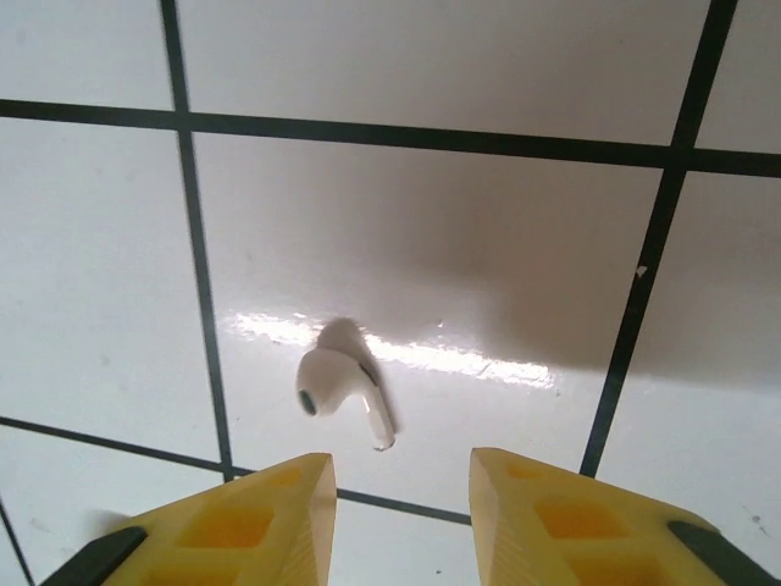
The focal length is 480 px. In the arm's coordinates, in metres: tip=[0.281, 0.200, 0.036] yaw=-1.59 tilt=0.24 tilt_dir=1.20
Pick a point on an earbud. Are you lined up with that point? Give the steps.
Earbud: at (332, 375)
Going straight down, the gripper lands at: (425, 394)
Gap right in the picture: about -0.021 m
Gap up in the picture: about 0.007 m
Picture right, in the arm's axes = (cos(yaw), sin(yaw)) = (cos(-1.59), sin(-1.59)) = (-0.019, -1.000)
Picture up, in the arm's axes = (-sin(yaw), cos(yaw)) = (1.000, -0.019)
Move = gap right * picture right + gap up * picture up = -0.021 * (-0.019, -1.000) + 0.007 * (1.000, -0.019) = (0.007, 0.021) m
New position = tip + move = (0.281, 0.200) + (0.007, 0.021) = (0.288, 0.221) m
Length of the move = sqrt(0.007^2 + 0.021^2) = 0.022 m
Lined up (within 0.02 m)? 0.022 >= 0.02, so no
